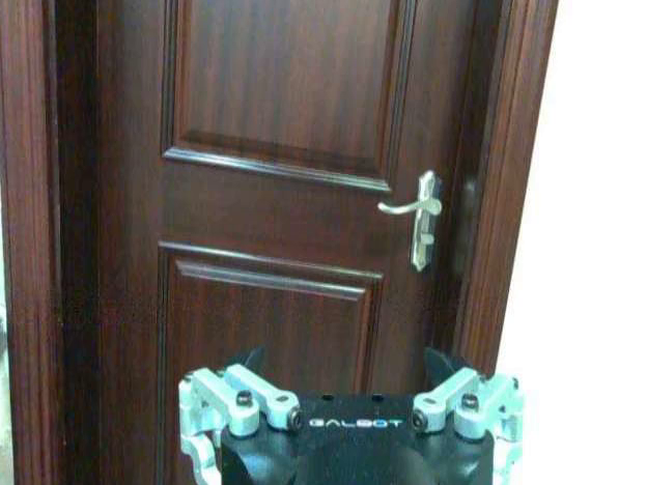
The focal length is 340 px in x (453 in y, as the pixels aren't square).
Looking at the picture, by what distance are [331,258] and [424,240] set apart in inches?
7.31

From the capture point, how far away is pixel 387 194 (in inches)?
26.14

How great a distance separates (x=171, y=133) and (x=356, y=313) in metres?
0.448

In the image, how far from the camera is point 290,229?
671 millimetres

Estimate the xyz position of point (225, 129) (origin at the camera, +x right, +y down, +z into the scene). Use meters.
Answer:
(-0.187, -0.163, 0.652)

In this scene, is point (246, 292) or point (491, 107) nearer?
point (491, 107)

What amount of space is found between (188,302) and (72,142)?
0.291m

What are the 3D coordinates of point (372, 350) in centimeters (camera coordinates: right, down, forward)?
(10.4, 17.0, 70.8)

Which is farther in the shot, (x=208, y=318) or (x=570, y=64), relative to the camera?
(x=208, y=318)

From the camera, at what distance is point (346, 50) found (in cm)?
63.3

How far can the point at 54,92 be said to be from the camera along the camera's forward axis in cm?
54.7

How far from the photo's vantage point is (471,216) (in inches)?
23.19

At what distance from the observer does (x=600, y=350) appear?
23.94 inches

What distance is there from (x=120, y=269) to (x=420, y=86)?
0.651m

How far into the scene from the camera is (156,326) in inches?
27.63

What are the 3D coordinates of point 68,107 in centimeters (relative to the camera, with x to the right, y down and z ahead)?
(-42.7, -17.0, 57.3)

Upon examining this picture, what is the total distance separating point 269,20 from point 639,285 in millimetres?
758

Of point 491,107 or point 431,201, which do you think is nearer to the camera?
point 491,107

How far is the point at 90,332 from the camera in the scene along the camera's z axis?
0.673 meters

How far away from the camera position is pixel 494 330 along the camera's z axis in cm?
58.1

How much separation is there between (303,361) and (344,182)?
29.1 cm
